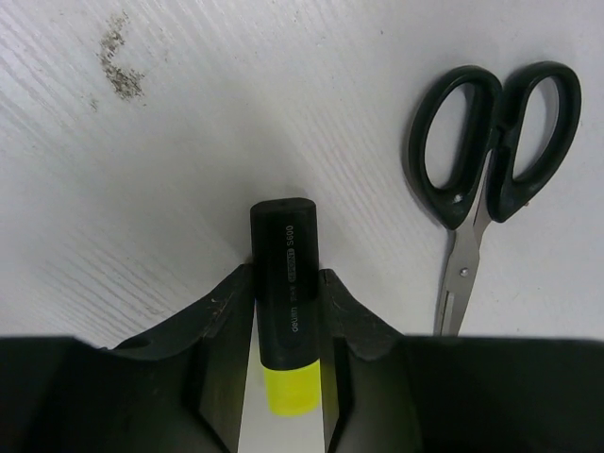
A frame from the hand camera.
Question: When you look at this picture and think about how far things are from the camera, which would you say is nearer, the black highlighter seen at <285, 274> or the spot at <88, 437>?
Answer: Looks like the spot at <88, 437>.

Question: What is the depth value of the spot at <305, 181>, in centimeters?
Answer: Estimated at 13.5 cm.

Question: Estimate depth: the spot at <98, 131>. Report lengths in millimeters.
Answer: Somewhere near 114 mm.

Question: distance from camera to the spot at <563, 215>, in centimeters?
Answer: Approximately 16.8 cm.

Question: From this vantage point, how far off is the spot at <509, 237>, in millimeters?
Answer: 167 mm from the camera.

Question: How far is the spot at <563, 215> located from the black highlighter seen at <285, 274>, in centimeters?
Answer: Roughly 13.3 cm.

